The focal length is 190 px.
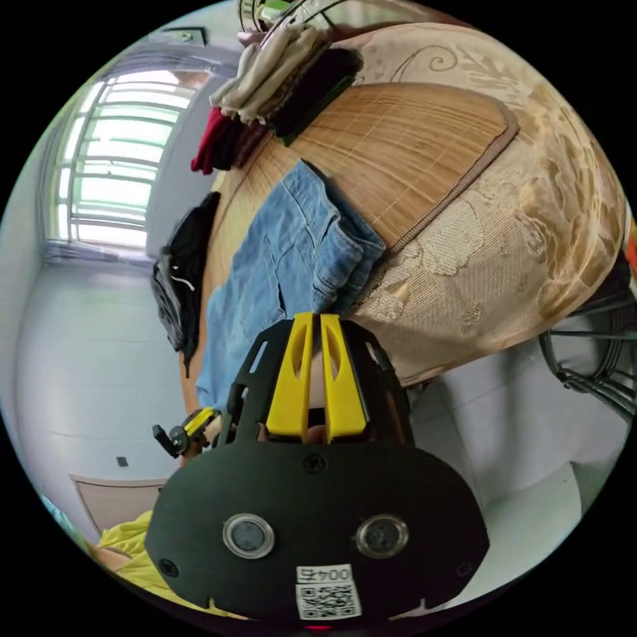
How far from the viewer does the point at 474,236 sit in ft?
0.323

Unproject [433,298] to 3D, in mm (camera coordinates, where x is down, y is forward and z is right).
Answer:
(-20, 130, 93)

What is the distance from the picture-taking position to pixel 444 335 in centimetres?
14.3

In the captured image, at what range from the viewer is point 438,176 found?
11.1 cm

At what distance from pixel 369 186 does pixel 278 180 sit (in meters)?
0.266

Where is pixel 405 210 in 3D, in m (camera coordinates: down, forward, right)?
(-0.103, 0.139, 0.080)

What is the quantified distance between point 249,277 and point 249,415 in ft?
1.009

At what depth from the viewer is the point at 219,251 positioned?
583 mm

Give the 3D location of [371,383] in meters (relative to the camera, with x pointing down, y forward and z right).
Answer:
(0.025, 0.074, 0.023)

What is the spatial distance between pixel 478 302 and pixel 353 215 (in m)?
0.140

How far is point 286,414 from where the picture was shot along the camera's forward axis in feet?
0.208

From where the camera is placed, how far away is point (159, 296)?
2.612 ft

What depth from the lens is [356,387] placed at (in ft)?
0.238

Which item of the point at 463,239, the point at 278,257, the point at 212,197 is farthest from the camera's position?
the point at 212,197

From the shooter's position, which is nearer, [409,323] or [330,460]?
[330,460]

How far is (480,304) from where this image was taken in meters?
0.115

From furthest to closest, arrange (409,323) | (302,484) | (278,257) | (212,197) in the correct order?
(212,197), (278,257), (409,323), (302,484)

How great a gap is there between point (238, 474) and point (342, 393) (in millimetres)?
47

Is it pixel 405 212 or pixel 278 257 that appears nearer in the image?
pixel 405 212

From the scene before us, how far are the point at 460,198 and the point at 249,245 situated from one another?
0.319 meters

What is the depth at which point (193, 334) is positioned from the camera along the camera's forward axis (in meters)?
0.788

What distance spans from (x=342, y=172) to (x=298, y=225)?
3.82 inches

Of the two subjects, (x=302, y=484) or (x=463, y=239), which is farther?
(x=463, y=239)
